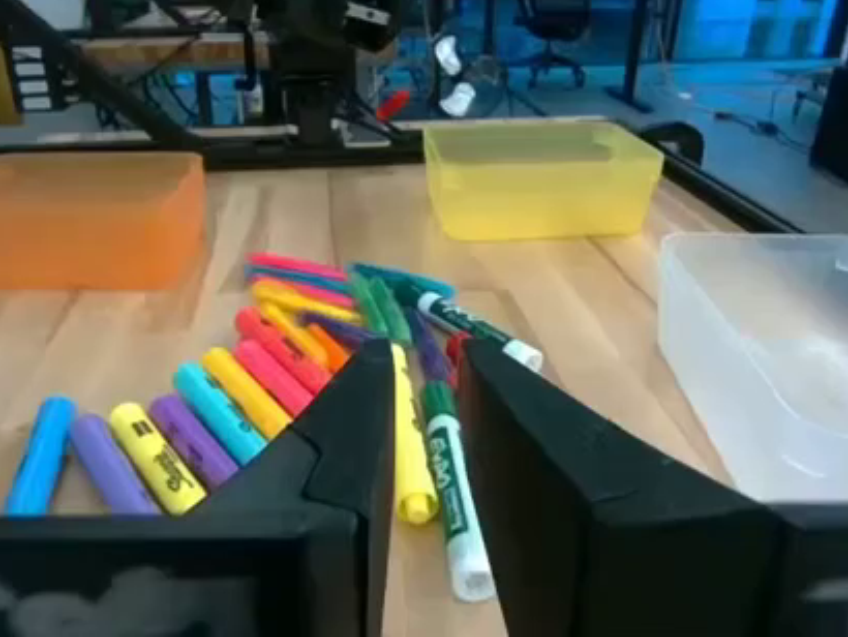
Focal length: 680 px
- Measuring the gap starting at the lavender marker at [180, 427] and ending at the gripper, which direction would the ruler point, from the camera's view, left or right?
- Right
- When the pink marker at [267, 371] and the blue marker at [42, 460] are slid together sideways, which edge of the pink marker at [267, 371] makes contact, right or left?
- Left
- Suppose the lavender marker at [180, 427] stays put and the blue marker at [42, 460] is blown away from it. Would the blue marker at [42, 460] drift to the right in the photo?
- No
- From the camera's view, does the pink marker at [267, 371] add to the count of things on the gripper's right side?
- No
